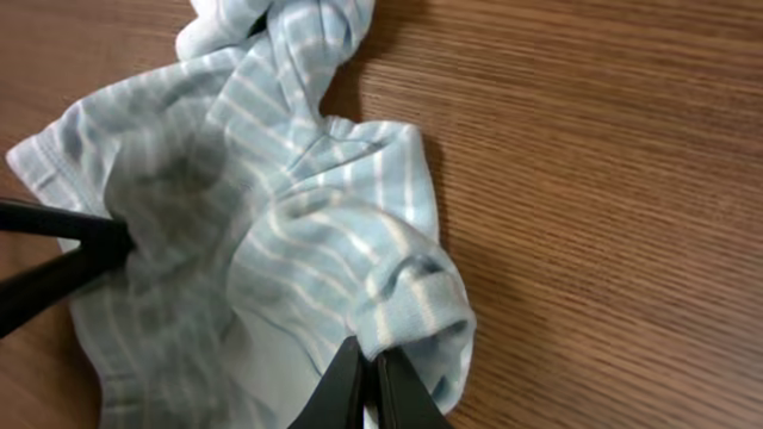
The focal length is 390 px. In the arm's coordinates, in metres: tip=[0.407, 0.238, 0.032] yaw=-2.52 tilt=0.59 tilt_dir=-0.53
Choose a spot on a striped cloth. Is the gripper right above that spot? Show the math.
Striped cloth: pixel (271, 197)
Going straight down, the gripper lands at: (408, 326)
Gap right in the picture ≈ -0.051 m
Gap up in the picture ≈ 0.045 m
Picture right, in the arm's axes = (cos(yaw), sin(yaw)) = (cos(-2.52), sin(-2.52)) = (-0.813, -0.582)
Picture up, in the arm's axes = (-sin(yaw), cos(yaw)) = (0.582, -0.813)
Move = gap right · picture right + gap up · picture up = -0.051 · (-0.813, -0.582) + 0.045 · (0.582, -0.813) = (0.068, -0.007) m
Target = tip + move = (0.407, 0.238) + (0.068, -0.007) = (0.475, 0.231) m
Length of the move = √(0.068² + (-0.007)²) = 0.068 m
Lined up (within 0.02 m)? 0.068 ≥ 0.02, so no
